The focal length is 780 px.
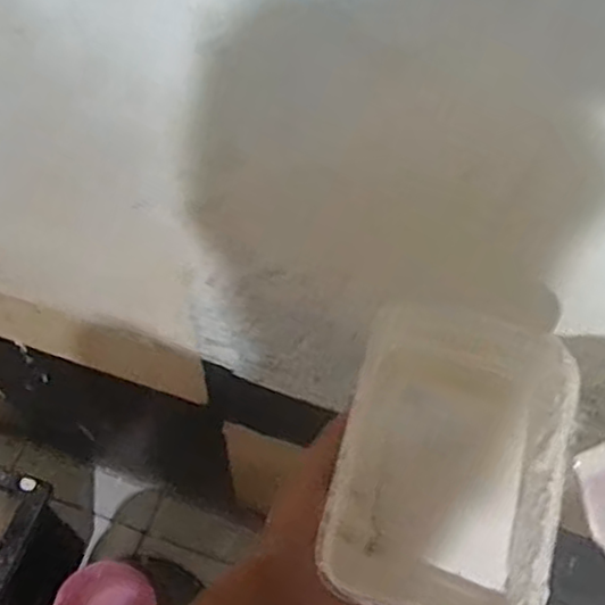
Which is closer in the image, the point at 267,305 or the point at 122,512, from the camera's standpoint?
the point at 267,305

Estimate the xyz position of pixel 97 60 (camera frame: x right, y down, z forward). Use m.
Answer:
(-0.137, -0.159, 0.544)

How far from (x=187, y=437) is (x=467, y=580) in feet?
3.431

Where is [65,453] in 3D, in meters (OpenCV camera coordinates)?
(-0.429, 0.273, 1.394)

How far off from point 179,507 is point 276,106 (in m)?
1.058

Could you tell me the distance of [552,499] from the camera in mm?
403

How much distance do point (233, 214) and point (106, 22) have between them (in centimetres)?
16.9

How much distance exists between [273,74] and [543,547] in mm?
323

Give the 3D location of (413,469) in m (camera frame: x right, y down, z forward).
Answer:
(0.064, 0.096, 0.441)

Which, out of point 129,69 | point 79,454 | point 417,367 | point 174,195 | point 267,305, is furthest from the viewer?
point 79,454

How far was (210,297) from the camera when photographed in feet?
2.508

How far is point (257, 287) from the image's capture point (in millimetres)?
712

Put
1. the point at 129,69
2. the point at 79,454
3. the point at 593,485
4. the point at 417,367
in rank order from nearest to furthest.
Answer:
1. the point at 593,485
2. the point at 417,367
3. the point at 129,69
4. the point at 79,454

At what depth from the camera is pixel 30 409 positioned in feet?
4.372

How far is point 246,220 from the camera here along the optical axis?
24.81 inches

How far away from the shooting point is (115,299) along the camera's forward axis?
86.3 centimetres

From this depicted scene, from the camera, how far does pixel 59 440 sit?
4.524ft

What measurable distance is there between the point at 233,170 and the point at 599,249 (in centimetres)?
26.1

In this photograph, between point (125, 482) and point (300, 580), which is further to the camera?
point (125, 482)

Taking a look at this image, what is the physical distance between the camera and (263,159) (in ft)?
1.869

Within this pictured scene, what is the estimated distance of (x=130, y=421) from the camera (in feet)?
4.583

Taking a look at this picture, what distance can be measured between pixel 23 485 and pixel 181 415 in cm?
35.3

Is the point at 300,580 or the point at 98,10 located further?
the point at 98,10
